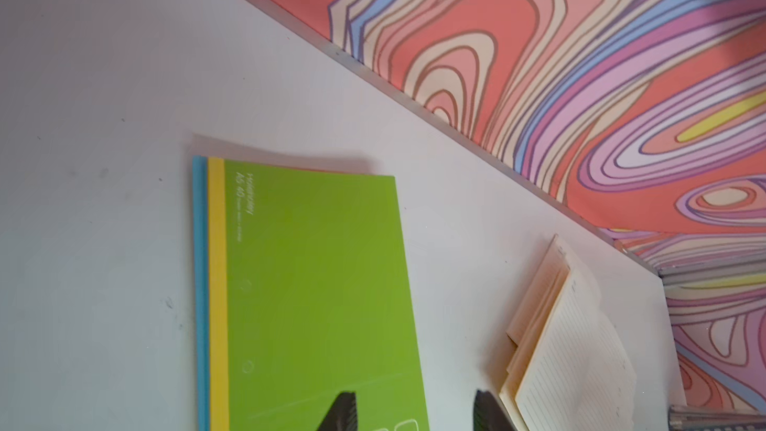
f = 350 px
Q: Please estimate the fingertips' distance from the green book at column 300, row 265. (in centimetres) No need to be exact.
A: approximately 18 centimetres
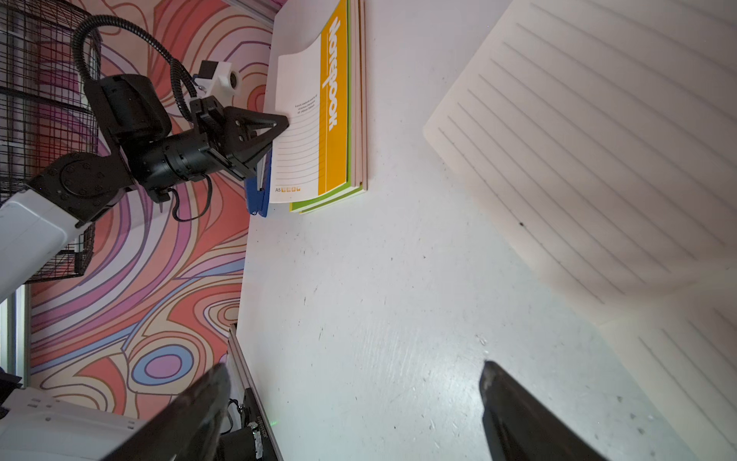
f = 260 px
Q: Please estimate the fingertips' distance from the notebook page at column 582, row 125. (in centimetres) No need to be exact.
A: approximately 16 centimetres
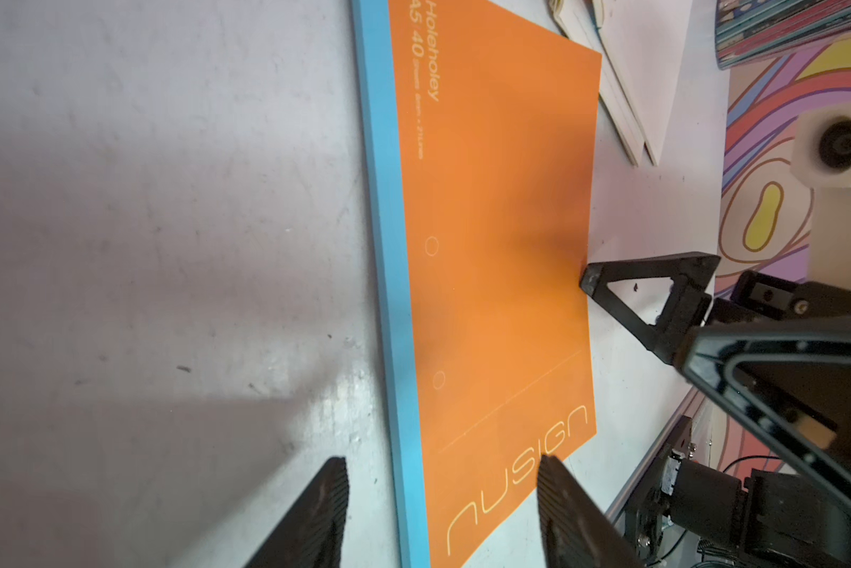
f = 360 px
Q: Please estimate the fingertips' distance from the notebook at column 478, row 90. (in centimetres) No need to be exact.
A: approximately 13 centimetres
